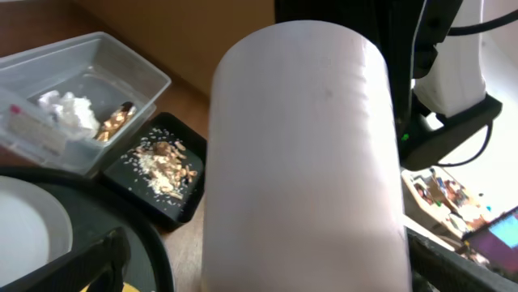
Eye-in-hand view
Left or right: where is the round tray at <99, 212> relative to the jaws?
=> Left
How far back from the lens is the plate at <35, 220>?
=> 35.5 centimetres
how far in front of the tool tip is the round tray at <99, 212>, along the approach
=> 26.0 centimetres
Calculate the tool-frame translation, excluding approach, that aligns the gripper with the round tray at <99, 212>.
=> Left: 25.7 centimetres, then down: 20.8 centimetres
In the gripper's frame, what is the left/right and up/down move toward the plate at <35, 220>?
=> Left: 30.5 centimetres, then down: 17.4 centimetres
